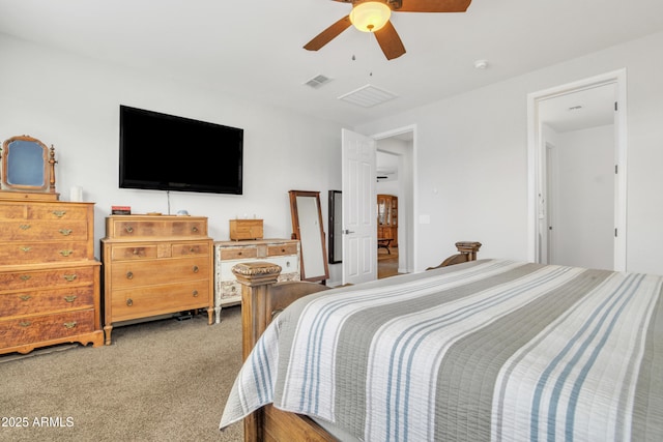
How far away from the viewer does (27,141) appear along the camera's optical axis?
264cm

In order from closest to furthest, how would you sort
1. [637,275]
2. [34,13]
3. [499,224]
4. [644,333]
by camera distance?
[644,333], [637,275], [34,13], [499,224]

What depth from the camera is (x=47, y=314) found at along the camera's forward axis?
236 centimetres

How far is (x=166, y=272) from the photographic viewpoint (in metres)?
2.91

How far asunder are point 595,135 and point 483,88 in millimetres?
2810

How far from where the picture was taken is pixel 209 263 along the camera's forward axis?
3.17 metres

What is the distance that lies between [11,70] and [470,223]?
4.65m

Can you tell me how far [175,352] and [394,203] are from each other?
969 cm

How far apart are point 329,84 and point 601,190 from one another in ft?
15.1

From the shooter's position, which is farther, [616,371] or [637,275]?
[637,275]

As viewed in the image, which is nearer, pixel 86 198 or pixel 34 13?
pixel 34 13

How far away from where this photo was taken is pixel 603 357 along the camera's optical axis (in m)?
0.67

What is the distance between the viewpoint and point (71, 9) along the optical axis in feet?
7.49

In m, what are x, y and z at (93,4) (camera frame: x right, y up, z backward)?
(-1.69, 1.54, -2.23)

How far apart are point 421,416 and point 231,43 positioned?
119 inches

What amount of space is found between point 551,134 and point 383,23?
15.3ft

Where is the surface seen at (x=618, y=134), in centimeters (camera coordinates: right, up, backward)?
(254, 77, -278)

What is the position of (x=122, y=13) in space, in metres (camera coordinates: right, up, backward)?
(-1.55, 1.53, -2.33)

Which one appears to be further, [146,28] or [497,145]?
[497,145]

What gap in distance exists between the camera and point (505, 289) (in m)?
1.32

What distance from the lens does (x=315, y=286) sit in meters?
1.36

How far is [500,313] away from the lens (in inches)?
38.6

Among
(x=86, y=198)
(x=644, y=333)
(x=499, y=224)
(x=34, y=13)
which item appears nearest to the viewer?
(x=644, y=333)
